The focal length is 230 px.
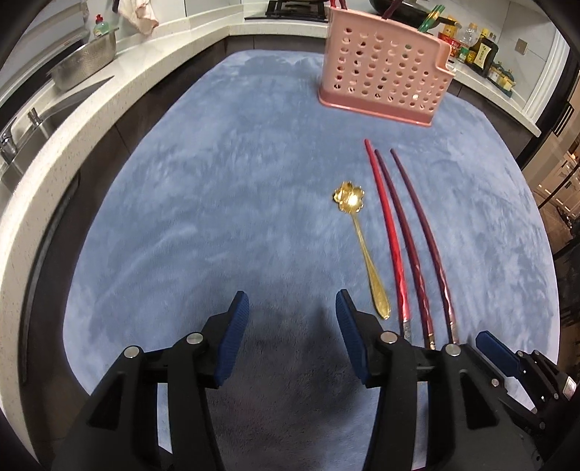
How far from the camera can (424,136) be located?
0.854 feet

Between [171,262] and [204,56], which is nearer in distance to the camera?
[171,262]

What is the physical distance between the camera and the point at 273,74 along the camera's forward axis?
1.044ft

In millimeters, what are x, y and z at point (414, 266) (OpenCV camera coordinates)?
(105, 26, 169)

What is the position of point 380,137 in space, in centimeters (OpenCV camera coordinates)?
(11.4, -12.2, 24.7)

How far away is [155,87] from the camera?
290 millimetres

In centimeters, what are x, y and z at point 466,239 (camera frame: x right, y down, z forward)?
(18.9, 0.4, 18.7)

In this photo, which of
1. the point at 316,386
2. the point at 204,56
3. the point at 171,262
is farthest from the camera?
the point at 204,56

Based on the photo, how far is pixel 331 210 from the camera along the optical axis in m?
0.193

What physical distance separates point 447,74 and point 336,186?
0.244m

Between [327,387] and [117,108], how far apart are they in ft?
1.356

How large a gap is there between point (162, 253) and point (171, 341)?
0.240ft

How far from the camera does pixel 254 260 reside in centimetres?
17.0

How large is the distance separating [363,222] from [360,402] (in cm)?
14.8

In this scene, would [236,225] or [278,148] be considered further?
[278,148]

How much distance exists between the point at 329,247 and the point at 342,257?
14mm

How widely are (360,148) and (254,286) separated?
0.187 meters

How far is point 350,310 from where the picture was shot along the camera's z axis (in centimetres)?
9.8

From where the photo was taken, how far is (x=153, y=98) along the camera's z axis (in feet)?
0.988

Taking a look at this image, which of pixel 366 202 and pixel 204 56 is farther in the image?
pixel 204 56

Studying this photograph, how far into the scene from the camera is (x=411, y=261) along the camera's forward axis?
171 mm

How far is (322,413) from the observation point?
0.394ft

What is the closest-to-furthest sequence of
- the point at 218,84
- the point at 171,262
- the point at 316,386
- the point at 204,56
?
1. the point at 316,386
2. the point at 171,262
3. the point at 218,84
4. the point at 204,56
